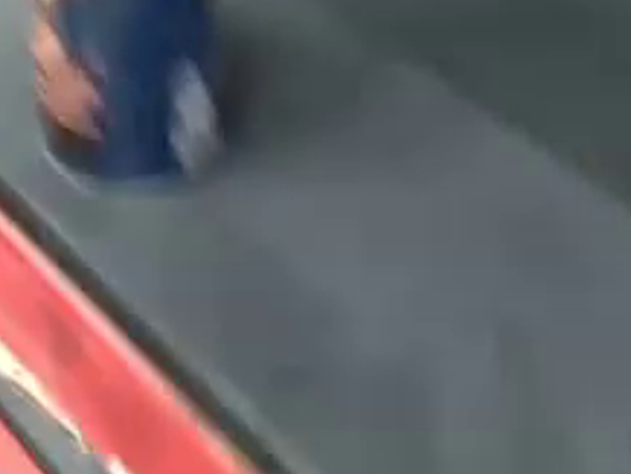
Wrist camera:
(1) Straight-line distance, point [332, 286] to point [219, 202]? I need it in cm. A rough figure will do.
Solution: 5 centimeters or so.
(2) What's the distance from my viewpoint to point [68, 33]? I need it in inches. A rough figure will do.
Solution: Maybe 11 inches.
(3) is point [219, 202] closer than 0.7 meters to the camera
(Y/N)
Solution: Y
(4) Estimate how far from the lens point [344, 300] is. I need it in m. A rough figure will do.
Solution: 0.29 meters.
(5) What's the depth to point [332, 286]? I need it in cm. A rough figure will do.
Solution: Point [332, 286] sits about 30 centimeters away.
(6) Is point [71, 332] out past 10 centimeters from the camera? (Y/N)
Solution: Y
